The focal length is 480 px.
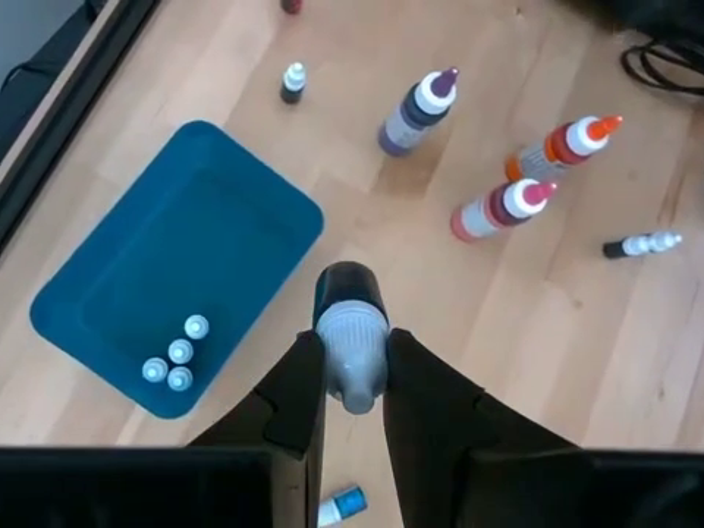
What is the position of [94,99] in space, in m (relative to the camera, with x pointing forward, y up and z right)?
(0.379, 0.138, -0.215)

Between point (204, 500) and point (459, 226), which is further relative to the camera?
point (459, 226)

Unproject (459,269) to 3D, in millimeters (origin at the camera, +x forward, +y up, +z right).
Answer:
(452, -5, 99)

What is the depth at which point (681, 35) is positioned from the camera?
538 millimetres

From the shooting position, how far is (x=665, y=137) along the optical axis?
1.765ft

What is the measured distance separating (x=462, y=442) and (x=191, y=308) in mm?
355

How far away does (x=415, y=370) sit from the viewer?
83 millimetres

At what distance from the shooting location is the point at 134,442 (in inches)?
14.10

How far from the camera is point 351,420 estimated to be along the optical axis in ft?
1.330

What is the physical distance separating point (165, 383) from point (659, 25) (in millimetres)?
604

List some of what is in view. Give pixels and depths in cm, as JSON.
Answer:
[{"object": "small grey-capped bottle", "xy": [351, 330], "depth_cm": 10.2}, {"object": "teal rounded rectangular tray", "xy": [223, 206], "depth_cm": 40.0}]

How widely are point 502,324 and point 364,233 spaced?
15.6 cm

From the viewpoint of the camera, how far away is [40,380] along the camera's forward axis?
1.135 feet

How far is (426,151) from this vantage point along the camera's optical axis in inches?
18.11

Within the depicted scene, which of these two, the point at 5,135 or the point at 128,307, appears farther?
the point at 5,135

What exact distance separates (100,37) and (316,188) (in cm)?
22.0

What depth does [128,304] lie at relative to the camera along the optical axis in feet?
1.217

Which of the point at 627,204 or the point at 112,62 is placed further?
the point at 627,204
